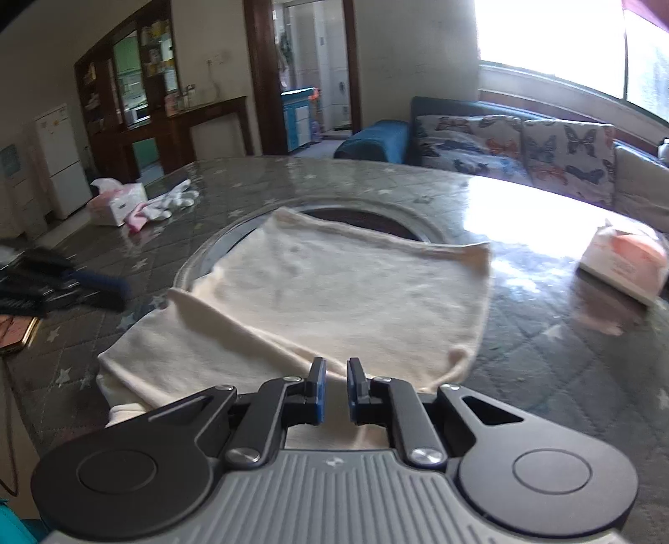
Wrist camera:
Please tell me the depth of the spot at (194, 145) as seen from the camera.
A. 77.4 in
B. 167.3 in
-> A
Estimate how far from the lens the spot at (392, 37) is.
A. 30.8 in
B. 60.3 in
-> B
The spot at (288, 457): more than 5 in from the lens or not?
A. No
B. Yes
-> A
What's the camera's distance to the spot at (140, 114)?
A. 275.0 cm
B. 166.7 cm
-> A
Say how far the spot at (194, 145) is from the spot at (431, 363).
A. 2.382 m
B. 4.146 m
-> A
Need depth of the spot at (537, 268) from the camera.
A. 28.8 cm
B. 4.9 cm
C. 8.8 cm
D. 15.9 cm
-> A
